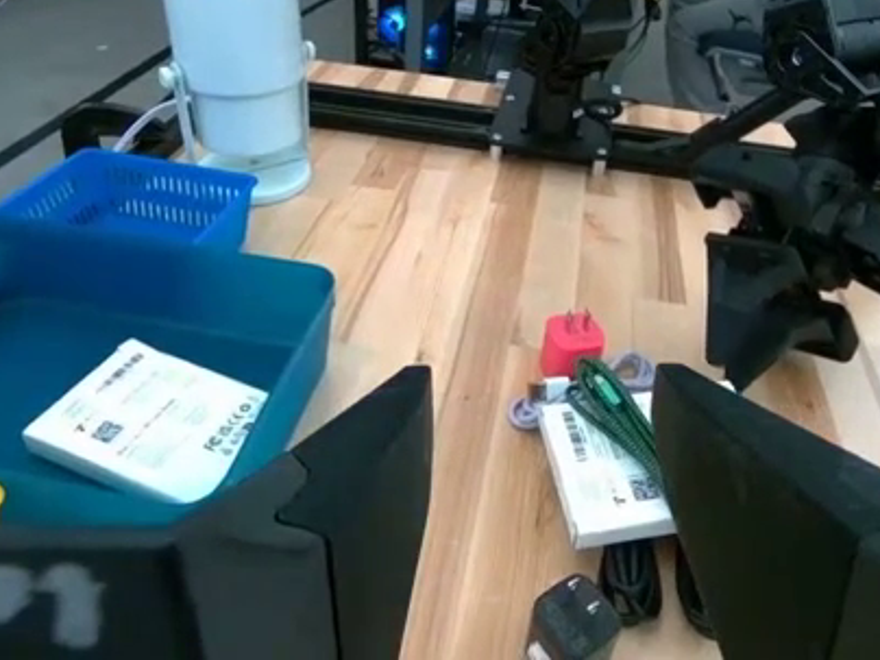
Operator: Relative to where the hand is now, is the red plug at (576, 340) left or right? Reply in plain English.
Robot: The answer is right.
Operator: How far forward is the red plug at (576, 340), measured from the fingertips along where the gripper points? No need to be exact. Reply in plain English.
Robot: Roughly 32 cm ahead of the tips.
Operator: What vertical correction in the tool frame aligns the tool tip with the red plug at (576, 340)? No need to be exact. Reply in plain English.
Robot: Move 14 cm down.
